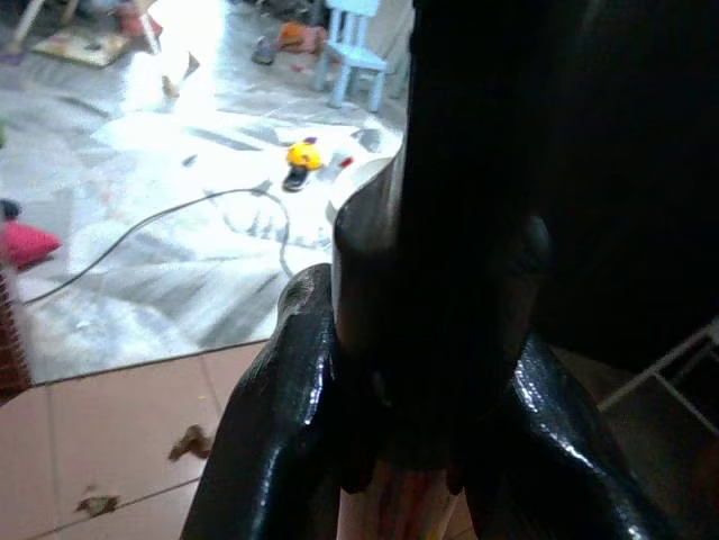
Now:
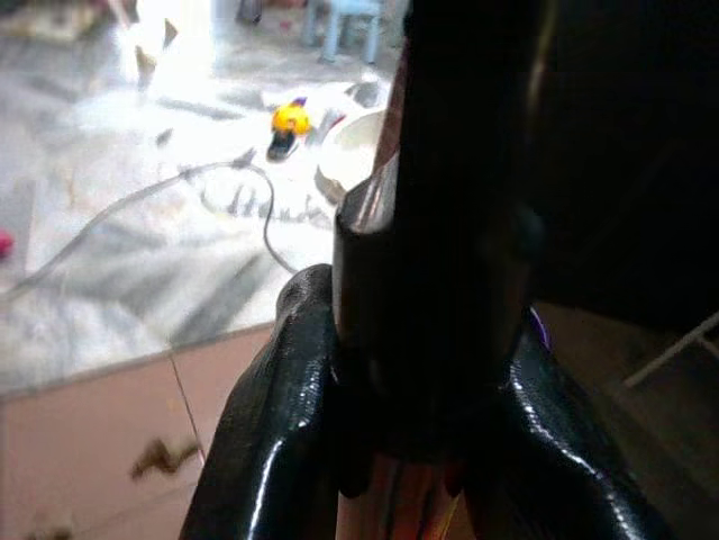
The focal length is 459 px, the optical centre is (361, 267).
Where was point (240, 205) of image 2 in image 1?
[259, 229]
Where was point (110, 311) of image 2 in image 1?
[145, 312]
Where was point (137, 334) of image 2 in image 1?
[170, 335]
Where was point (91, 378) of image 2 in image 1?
[131, 370]
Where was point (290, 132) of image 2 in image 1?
[304, 167]
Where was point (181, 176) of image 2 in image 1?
[206, 198]
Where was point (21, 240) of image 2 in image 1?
[64, 244]
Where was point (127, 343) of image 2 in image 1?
[162, 342]
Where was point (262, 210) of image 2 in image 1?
[278, 235]
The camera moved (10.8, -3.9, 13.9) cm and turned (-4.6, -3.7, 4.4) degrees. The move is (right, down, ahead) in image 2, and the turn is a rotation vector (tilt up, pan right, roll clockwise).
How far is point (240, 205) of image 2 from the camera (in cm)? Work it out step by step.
Match in image 1: (259, 229)
Lens distortion: small
Without the rotation = (259, 229) rotated by (4.6, 3.7, -4.4) degrees = (285, 199)
Disparity in x = 285 - 240 = 45 px
Pixels from centre = 285 - 361 = -76 px
Depth = (focal length * move right - pixels from centre * move ahead) / disparity = (459 * 10.8 - (-76) * 13.9) / 45 = (4957.2 - (-1056.4)) / 45 = 6013.6 / 45 = 133.6 cm
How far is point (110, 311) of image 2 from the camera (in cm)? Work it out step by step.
Match in image 1: (145, 312)
Lens distortion: small
Without the rotation = (145, 312) rotated by (4.6, 3.7, -4.4) degrees = (184, 289)
Disparity in x = 184 - 110 = 74 px
Pixels from centre = 184 - 361 = -177 px
Depth = (focal length * move right - pixels from centre * move ahead) / disparity = (459 * 10.8 - (-177) * 13.9) / 74 = (4957.2 - (-2460.3)) / 74 = 7417.5 / 74 = 100.2 cm
